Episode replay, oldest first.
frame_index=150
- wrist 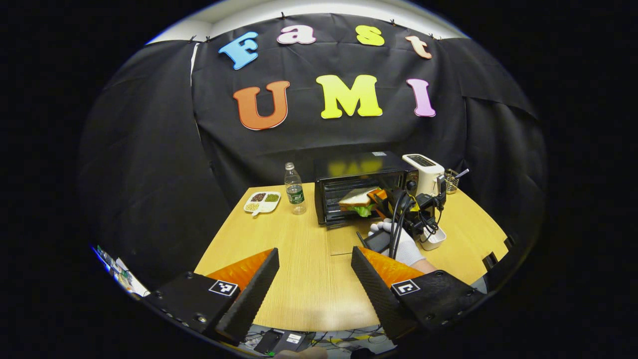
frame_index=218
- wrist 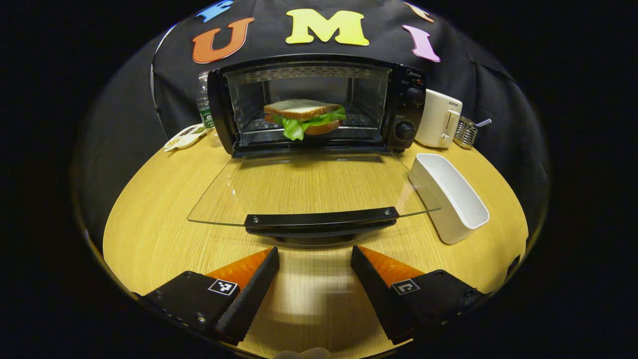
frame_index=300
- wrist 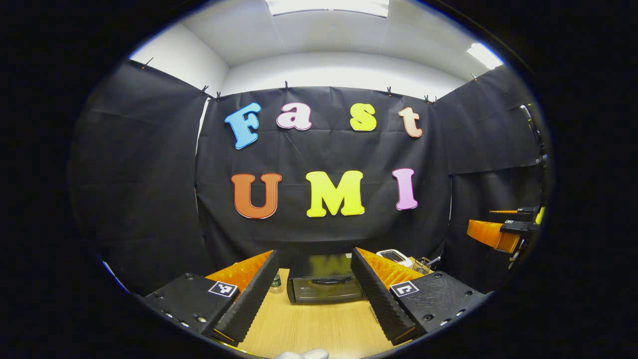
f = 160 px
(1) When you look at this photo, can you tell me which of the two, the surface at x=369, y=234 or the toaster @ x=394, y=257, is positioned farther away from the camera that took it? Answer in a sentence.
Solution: Of the surface at x=369, y=234 and the toaster @ x=394, y=257, the one farther from the camera is the surface at x=369, y=234.
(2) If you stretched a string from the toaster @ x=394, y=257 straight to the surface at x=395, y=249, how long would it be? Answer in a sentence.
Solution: The actual distance between the toaster @ x=394, y=257 and the surface at x=395, y=249 is close to 31.4 centimetres.
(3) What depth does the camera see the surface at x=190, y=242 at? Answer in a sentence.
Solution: As far as I can tell, the surface at x=190, y=242 is 65.5 centimetres from the camera.
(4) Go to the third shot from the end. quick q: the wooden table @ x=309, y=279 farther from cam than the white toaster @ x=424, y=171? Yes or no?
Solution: no
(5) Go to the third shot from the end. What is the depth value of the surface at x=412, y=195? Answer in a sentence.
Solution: The camera sees the surface at x=412, y=195 at a depth of 44.4 centimetres.
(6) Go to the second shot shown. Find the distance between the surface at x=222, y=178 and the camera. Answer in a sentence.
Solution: The picture puts the surface at x=222, y=178 at a depth of 22.4 centimetres.
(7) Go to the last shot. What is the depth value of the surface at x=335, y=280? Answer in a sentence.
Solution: The distance from the camera to the surface at x=335, y=280 is 41.9 centimetres.
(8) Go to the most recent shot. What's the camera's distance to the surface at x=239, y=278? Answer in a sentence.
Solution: The distance between the camera and the surface at x=239, y=278 comes out to 8.1 centimetres.
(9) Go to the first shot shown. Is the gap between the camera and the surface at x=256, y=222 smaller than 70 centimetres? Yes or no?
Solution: yes
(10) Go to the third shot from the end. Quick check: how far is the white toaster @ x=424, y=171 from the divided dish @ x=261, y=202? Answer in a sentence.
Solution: In the real scene, the white toaster @ x=424, y=171 and the divided dish @ x=261, y=202 are separated by 65.2 centimetres, point to point.
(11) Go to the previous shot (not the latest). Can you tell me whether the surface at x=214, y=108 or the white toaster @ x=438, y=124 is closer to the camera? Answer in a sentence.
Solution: Comparing the surface at x=214, y=108 with the white toaster @ x=438, y=124, the nearer to the camera is the surface at x=214, y=108.
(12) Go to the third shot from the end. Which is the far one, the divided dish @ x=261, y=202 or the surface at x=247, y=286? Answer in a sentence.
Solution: Of the divided dish @ x=261, y=202 and the surface at x=247, y=286, the one with the larger depth is the divided dish @ x=261, y=202.
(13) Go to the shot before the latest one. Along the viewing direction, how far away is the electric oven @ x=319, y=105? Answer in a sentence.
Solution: Seen from the camera, the electric oven @ x=319, y=105 lies at a depth of 22.0 centimetres.
